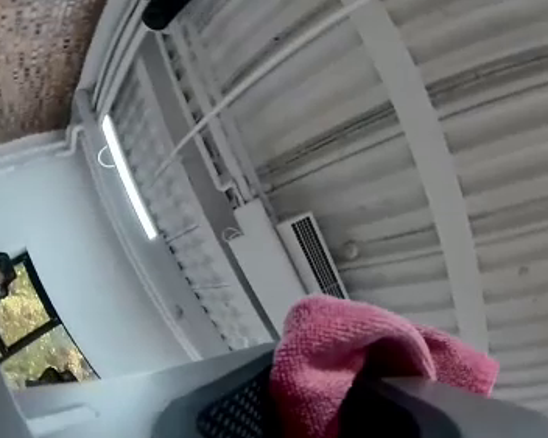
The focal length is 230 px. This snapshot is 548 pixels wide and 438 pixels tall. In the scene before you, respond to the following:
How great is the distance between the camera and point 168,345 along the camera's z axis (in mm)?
2896

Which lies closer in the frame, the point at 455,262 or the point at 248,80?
the point at 455,262

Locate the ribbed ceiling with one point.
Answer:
[547,150]

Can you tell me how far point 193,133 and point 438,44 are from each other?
150.4cm

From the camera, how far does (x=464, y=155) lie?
94.9 cm

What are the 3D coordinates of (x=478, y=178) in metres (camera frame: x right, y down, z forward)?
(1.049, -0.229, 0.936)

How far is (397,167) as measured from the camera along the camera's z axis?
1181 millimetres

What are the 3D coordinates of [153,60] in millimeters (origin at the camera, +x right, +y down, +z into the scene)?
(-1065, -1343, 1748)

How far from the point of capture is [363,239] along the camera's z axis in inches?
56.96

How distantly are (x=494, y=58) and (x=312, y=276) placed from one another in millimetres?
1574

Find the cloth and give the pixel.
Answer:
(313, 415)

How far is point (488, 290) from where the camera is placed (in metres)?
1.032

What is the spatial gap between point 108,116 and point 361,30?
2.092m

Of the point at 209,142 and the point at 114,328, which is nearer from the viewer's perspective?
the point at 209,142

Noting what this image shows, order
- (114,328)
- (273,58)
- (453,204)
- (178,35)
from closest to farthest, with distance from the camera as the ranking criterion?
1. (453,204)
2. (273,58)
3. (178,35)
4. (114,328)

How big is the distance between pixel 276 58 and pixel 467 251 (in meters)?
1.296

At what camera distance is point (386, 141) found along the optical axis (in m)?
1.174

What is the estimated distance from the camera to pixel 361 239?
1455mm

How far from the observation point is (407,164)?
114.4 cm
